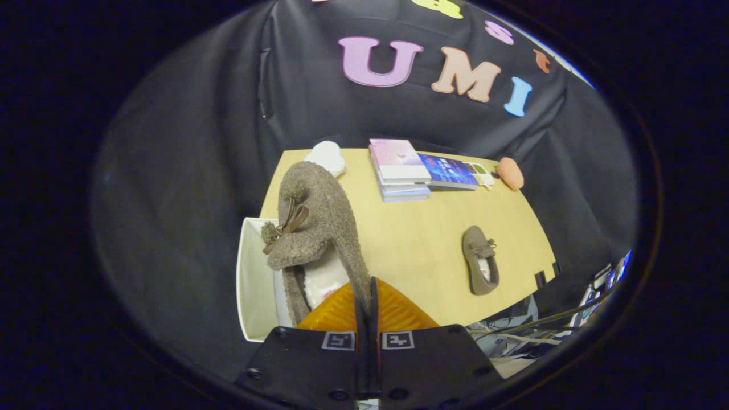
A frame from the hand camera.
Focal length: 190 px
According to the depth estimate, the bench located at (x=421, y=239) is 20.2 inches from the camera.
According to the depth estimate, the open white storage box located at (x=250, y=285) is 10.3 inches from the camera.
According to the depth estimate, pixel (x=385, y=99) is 27.6 inches from the camera.
